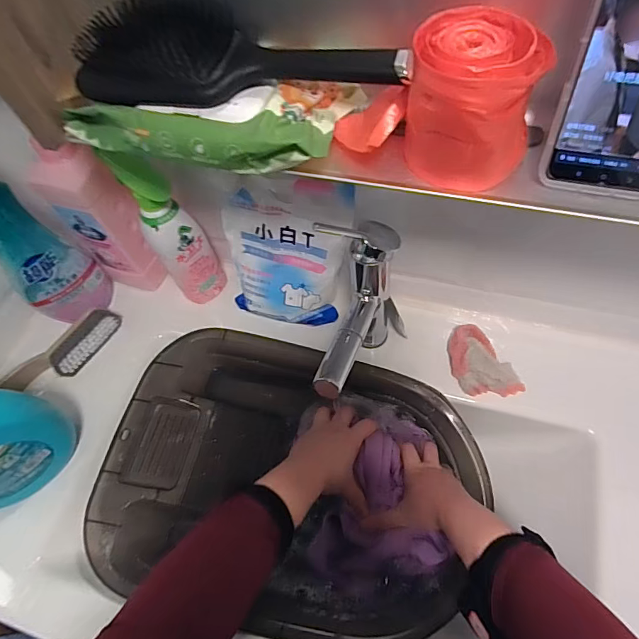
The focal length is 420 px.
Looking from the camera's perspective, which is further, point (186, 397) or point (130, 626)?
point (186, 397)

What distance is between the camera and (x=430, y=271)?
0.658 meters

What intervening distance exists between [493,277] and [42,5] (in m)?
0.574

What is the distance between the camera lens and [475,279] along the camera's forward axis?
0.636 m

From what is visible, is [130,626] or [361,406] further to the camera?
[361,406]

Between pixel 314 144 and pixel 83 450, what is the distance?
51.5cm

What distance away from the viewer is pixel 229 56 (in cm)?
32.3

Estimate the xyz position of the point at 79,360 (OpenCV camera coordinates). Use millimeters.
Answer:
(-334, 59, 617)

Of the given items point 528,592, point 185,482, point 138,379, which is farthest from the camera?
point 138,379

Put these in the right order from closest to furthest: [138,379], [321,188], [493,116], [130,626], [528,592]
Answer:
[493,116], [130,626], [528,592], [321,188], [138,379]

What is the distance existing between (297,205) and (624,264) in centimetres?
40.9

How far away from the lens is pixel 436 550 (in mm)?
480

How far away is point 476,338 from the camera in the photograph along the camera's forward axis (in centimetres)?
53.6

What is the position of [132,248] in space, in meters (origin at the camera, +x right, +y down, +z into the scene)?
(-0.257, -0.098, 0.613)

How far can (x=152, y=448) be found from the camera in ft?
1.799

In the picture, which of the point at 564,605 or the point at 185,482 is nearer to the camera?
the point at 564,605

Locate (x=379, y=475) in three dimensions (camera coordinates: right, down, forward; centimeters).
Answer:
(7.5, 19.2, 50.4)

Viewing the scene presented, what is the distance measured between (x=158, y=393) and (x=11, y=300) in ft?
0.913

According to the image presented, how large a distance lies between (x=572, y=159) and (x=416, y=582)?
48.2 centimetres

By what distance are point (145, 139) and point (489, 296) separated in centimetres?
50.1

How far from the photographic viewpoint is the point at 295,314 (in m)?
0.592

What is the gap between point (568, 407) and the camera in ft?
1.846

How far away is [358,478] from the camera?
0.504m
